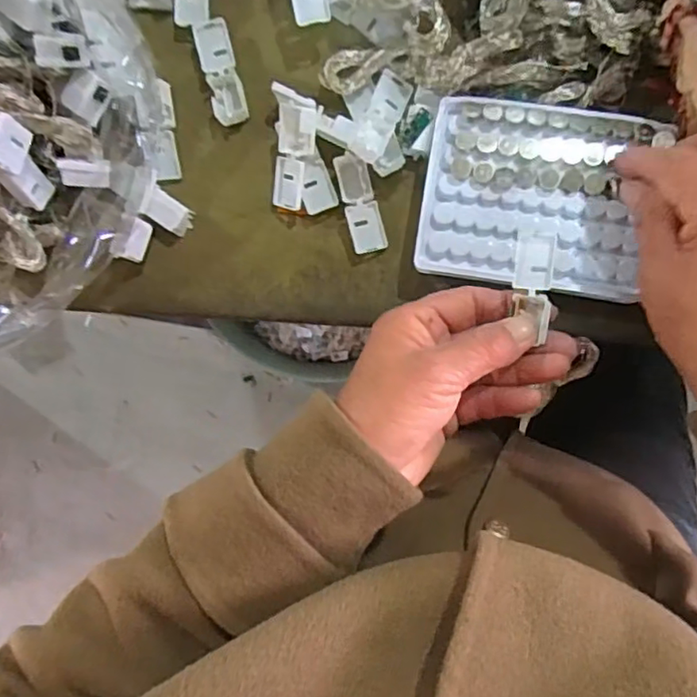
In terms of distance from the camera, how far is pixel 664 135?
0.314 meters

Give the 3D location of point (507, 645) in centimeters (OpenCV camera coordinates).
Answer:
(6.0, 11.2, 20.4)

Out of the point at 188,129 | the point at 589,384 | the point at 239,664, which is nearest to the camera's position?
the point at 239,664

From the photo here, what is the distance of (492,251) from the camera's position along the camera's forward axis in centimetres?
33.5

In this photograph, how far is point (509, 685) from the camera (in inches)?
7.60

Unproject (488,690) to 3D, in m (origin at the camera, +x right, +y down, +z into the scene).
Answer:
(0.050, 0.121, 0.191)

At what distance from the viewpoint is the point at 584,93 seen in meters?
0.333

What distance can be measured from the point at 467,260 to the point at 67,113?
24.4cm

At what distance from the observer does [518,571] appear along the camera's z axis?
0.743 feet

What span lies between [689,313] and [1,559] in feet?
4.269

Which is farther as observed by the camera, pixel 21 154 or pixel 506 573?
pixel 21 154

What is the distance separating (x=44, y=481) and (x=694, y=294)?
1.231m

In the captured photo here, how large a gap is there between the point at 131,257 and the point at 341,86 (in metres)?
0.159

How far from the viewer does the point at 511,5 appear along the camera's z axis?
1.106ft

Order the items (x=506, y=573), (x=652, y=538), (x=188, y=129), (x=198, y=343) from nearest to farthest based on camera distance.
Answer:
(x=506, y=573)
(x=652, y=538)
(x=188, y=129)
(x=198, y=343)

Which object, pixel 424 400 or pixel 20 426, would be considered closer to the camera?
pixel 424 400

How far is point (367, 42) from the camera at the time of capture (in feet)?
1.215

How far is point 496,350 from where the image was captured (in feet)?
0.914

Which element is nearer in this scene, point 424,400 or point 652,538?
point 424,400

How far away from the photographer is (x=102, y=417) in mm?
1171

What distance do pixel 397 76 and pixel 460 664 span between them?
0.315 meters

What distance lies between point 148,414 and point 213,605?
940 mm

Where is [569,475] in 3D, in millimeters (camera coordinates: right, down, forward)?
(155, 90, 391)
